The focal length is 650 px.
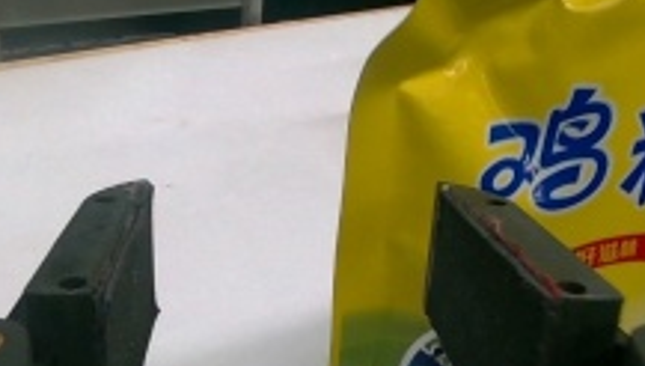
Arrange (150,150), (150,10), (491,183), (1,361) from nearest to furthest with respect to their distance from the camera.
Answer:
(1,361)
(491,183)
(150,150)
(150,10)

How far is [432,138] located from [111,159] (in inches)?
10.86

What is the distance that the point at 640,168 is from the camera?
140 mm

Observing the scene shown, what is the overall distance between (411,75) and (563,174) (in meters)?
0.04

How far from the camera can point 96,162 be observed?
0.34 meters

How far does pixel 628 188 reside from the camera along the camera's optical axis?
140 mm

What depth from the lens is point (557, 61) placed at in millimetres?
129

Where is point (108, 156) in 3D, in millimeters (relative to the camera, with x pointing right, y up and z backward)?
(-121, 15, -352)

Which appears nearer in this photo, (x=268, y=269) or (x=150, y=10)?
(x=268, y=269)

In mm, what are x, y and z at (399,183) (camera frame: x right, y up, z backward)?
(13, 0, -114)

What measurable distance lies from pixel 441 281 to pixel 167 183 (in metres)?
0.26

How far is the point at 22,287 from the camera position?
0.847 feet

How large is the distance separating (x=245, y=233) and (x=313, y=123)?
0.12 meters

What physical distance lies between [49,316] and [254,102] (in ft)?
1.20

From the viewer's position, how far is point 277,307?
27.1cm

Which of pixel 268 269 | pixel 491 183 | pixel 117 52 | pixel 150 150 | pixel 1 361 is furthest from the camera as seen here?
pixel 117 52

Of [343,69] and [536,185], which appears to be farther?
[343,69]

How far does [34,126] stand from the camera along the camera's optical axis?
36.9cm

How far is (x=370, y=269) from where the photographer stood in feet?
0.40

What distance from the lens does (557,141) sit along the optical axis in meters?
0.13

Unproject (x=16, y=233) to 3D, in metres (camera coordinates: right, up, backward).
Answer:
(-0.143, -0.024, -0.285)

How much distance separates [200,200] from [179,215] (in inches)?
0.68
